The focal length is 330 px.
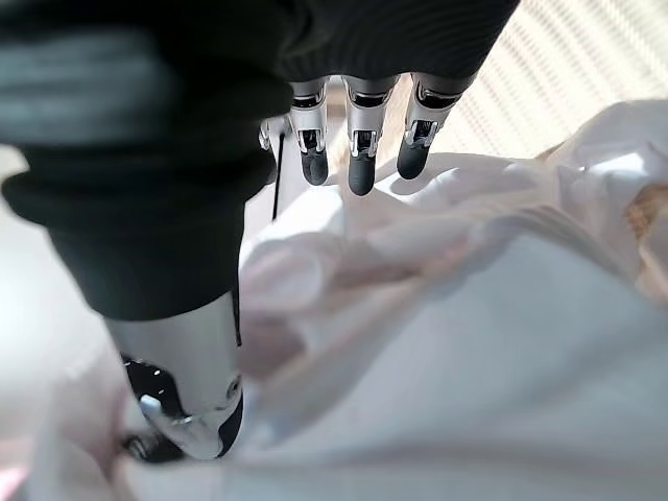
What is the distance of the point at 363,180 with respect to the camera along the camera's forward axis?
0.175 m

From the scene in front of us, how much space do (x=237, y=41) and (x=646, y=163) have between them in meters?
0.280

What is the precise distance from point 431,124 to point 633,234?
0.551 feet

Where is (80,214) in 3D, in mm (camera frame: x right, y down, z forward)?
(-41, -9, 57)

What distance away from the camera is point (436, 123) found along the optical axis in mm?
151

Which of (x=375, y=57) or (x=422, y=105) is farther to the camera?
(x=422, y=105)

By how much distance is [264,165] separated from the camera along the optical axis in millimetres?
67

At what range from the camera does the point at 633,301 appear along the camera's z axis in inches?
5.65

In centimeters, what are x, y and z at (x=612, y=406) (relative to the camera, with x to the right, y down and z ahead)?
(11.8, 5.6, 13.2)

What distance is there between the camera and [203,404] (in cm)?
9.7

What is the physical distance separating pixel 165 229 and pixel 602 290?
17.5 cm

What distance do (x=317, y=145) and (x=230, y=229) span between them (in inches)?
4.87

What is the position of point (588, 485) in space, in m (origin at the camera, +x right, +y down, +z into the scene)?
(0.100, 0.082, 0.121)

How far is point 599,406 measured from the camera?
0.132 m

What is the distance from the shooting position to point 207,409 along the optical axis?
10.1 centimetres

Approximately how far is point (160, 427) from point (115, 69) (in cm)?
9.9

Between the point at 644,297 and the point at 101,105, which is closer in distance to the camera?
the point at 101,105

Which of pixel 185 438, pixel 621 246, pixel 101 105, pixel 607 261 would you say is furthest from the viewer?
pixel 621 246

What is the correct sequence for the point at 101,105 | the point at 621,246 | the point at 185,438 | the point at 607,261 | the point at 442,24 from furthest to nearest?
the point at 621,246 → the point at 607,261 → the point at 185,438 → the point at 442,24 → the point at 101,105

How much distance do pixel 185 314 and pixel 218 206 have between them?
30 mm

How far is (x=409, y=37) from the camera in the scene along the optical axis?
7.1 cm

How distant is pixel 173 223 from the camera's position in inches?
2.42

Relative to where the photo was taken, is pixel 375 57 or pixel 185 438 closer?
pixel 375 57
